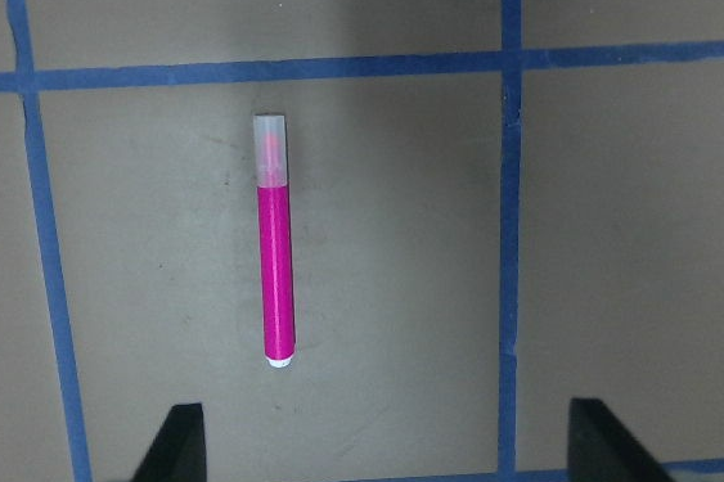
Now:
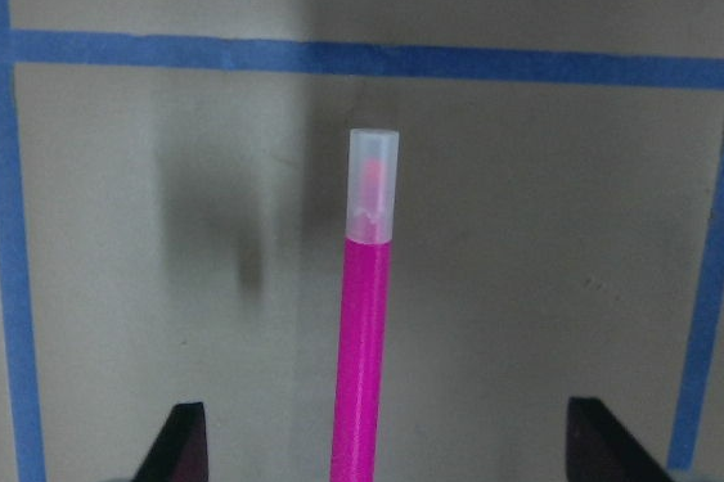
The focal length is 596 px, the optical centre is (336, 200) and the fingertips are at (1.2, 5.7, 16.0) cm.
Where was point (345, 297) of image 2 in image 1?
[261, 225]
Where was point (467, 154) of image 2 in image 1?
[332, 127]
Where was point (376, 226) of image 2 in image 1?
[273, 176]
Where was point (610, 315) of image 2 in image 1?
[445, 227]
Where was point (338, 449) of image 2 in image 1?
[267, 326]
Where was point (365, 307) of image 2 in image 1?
[273, 227]
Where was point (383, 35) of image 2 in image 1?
[270, 54]
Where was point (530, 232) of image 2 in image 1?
[381, 175]
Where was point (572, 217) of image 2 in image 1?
[409, 164]
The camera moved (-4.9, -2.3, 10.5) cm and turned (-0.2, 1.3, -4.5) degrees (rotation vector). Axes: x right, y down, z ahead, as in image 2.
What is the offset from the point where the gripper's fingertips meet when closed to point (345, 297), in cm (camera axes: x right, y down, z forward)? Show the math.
Match in image 1: (261, 225)
Lens distortion: small
With the camera's turn undone = (261, 225) rotated by (0.2, -1.3, 4.5) degrees = (246, 216)
Shift in x = 246 - 345 = -99 px
Pixels from centre = 246 - 336 = -90 px
Depth = (focal length * move right - pixels from centre * move ahead) / shift = (596 * (-4.9) - (-90) * 10.5) / (-99) = (-2920.4 - (-945)) / (-99) = -1975.4 / (-99) = 20.0 cm
Right of the camera = (x - centre x) * depth / focal length = (345 - 336) * 20.0 / 596 = 0.3 cm
Down from the camera = (y - centre y) * depth / focal length = (297 - 200) * 20.0 / 596 = 3.3 cm
From the fingertips = (right, down, depth) - fingertips = (0.3, 3.3, 20.0) - (1.2, 5.7, 16.0) = (-0.9, -2.4, 4.0) cm
Between the fingers? no
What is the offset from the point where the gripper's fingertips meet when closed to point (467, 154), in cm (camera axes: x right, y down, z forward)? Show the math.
Match in image 1: (332, 127)
Lens distortion: small
With the camera's turn undone = (332, 127) rotated by (0.2, -1.3, 4.5) degrees = (324, 124)
Shift in x = 324 - 467 = -143 px
Pixels from centre = 324 - 336 = -12 px
Depth = (focal length * move right - pixels from centre * move ahead) / shift = (596 * (-4.9) - (-12) * 10.5) / (-143) = (-2920.4 - (-126)) / (-143) = -2794.4 / (-143) = 19.5 cm
Right of the camera = (x - centre x) * depth / focal length = (467 - 336) * 19.5 / 596 = 4.3 cm
Down from the camera = (y - centre y) * depth / focal length = (154 - 200) * 19.5 / 596 = -1.5 cm
From the fingertips = (right, down, depth) - fingertips = (4.3, -1.5, 19.5) - (1.2, 5.7, 16.0) = (3.1, -7.2, 3.5) cm
Between the fingers? no
